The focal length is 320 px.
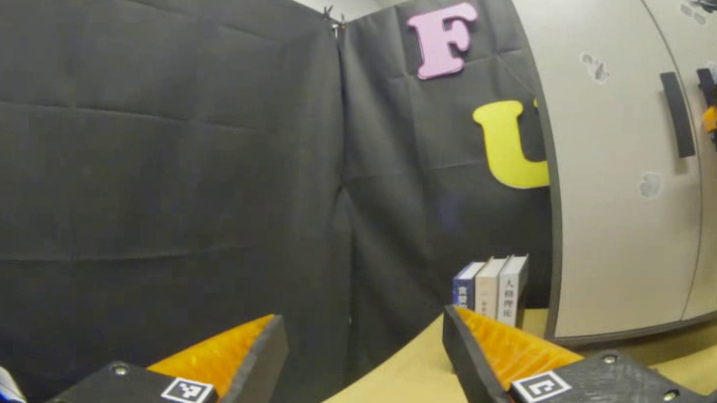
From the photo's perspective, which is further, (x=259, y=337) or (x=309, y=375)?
(x=309, y=375)

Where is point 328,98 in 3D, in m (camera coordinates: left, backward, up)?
(0.120, -1.179, 0.454)

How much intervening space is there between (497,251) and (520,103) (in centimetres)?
59.3

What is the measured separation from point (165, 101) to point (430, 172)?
907 millimetres

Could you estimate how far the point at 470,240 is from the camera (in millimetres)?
1098

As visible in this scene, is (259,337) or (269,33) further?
(269,33)

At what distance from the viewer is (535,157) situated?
93.3cm

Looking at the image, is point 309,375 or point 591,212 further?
point 309,375

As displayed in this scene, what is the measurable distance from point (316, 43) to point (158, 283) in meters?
1.14

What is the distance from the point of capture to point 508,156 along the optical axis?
0.98 m

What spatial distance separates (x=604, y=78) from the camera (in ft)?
1.20

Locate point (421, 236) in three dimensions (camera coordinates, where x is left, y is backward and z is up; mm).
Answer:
(-237, -1183, -155)

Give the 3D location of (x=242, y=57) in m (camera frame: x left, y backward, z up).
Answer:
(0.369, -0.855, 0.505)

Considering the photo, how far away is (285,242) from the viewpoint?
3.238 ft

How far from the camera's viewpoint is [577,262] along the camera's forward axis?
44.3cm

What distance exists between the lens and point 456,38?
101.0 centimetres

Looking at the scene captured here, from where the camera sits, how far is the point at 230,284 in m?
0.82

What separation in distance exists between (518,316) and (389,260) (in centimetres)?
65.8

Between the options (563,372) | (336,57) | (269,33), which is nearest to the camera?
(563,372)

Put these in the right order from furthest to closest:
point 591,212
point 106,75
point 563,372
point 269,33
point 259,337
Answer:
point 269,33
point 106,75
point 591,212
point 259,337
point 563,372

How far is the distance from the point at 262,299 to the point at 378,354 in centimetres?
73.0

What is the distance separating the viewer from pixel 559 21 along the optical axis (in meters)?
0.39

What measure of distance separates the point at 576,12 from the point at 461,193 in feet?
2.64
